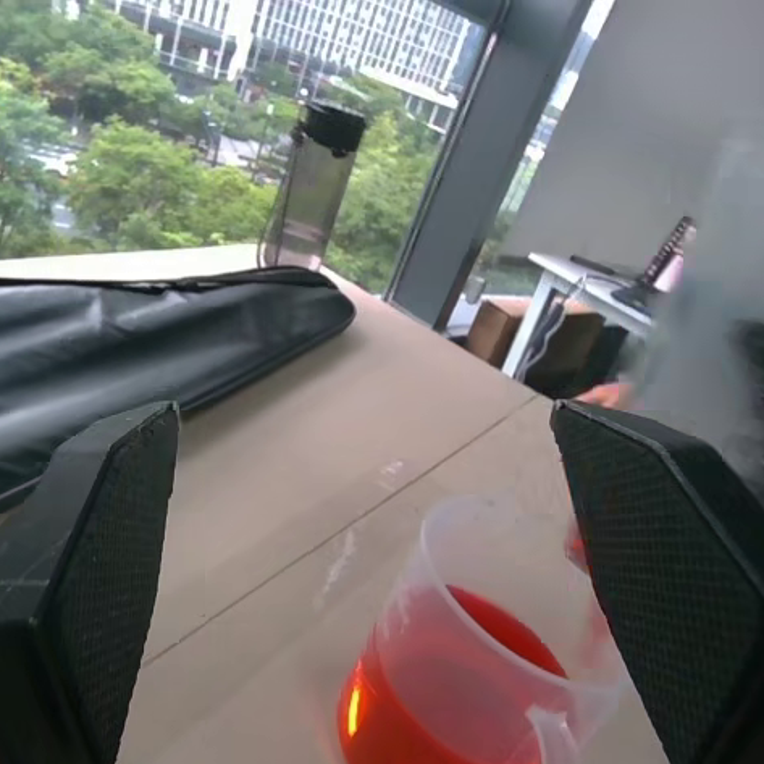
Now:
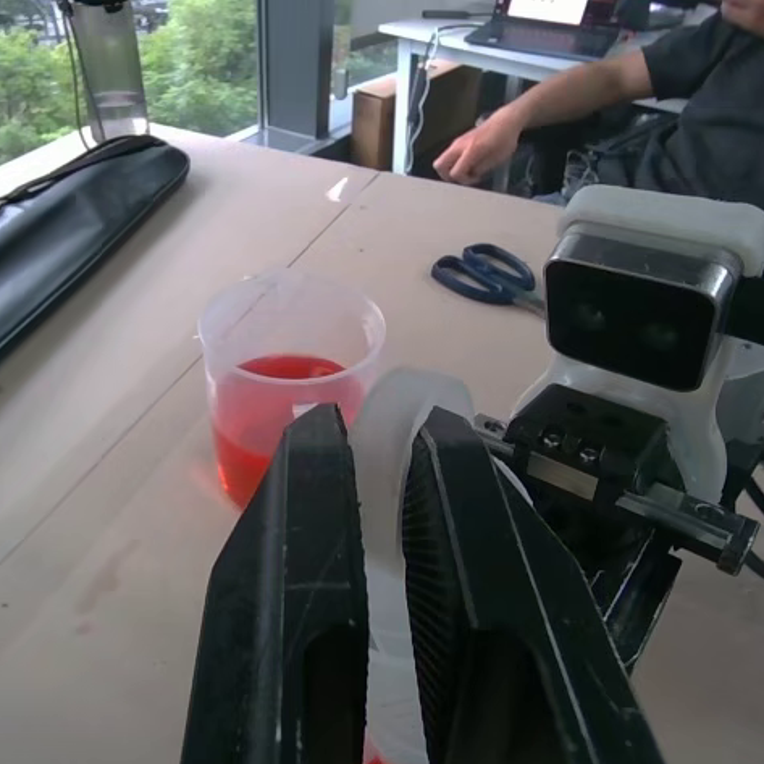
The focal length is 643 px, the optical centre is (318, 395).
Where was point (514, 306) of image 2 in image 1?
hidden
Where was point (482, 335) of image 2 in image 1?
hidden
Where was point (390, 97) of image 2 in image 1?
[516, 317]
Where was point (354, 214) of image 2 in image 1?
[512, 429]
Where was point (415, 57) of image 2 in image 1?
[554, 291]
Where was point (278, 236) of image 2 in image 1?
[431, 423]
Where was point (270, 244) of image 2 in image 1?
[422, 428]
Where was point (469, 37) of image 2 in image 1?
[615, 293]
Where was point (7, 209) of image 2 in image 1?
[170, 294]
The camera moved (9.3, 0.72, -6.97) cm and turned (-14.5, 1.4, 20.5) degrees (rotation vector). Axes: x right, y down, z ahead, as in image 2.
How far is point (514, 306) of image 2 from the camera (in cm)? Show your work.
In image 1: hidden, so can't triangulate
Estimated depth ≈ 49.9 cm
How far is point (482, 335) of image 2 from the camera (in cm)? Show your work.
In image 1: hidden, so can't triangulate
Estimated depth ≈ 47.0 cm
